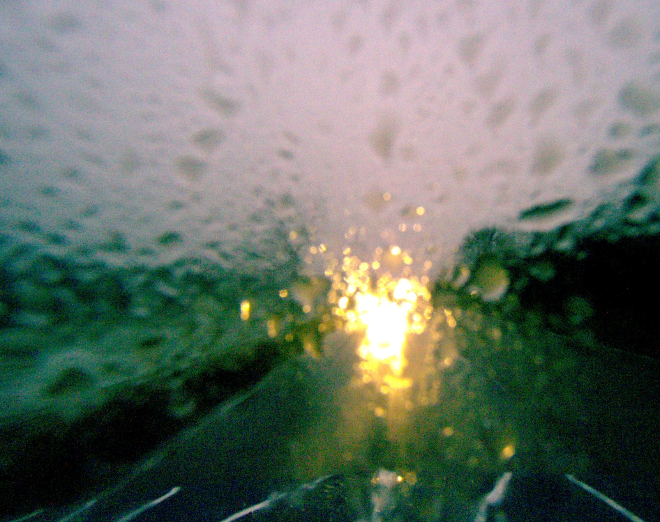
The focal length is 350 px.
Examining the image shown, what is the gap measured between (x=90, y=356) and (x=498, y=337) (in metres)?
29.5

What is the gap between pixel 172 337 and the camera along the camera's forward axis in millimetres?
40450

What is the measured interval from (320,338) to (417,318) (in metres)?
9.69

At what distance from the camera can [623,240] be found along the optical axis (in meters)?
14.4

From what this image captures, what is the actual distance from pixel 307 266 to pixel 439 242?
1891 cm

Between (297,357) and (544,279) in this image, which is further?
(544,279)

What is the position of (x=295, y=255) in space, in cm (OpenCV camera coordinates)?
(-186, -23, 2203)

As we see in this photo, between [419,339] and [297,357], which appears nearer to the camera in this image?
[297,357]

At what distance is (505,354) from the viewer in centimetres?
831

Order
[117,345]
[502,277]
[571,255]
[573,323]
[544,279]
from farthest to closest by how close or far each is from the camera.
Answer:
[117,345], [502,277], [544,279], [571,255], [573,323]

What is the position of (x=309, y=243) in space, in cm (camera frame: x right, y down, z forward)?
(-113, -110, 2389)

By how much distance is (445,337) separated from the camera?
12.1 m

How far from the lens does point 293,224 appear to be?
1989cm

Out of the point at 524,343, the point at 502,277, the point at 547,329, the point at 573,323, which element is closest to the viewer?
the point at 524,343

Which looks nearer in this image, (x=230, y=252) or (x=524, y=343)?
(x=524, y=343)

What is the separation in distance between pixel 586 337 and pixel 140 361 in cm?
2671

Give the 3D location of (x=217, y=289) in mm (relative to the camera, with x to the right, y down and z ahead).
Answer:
(-2274, 628, 7892)

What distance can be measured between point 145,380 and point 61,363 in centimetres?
1177

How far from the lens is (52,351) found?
33.1 meters

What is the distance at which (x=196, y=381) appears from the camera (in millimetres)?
7094

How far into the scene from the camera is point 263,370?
8081 millimetres

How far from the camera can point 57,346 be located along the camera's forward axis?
36.3 metres

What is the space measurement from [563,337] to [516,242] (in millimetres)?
21739
